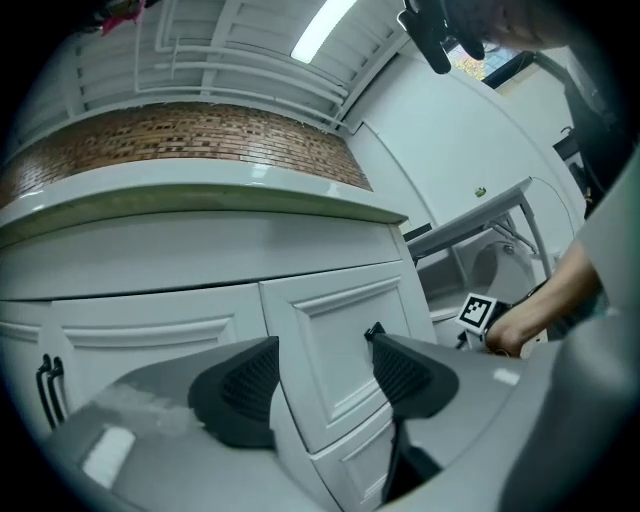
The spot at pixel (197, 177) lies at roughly 12cm from the camera.
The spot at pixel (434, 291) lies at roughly 97cm from the camera.
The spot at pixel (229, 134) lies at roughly 80cm from the camera.
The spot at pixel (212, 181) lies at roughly 13cm from the camera.
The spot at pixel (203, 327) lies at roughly 11cm from the camera.
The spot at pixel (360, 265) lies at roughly 24cm from the camera.
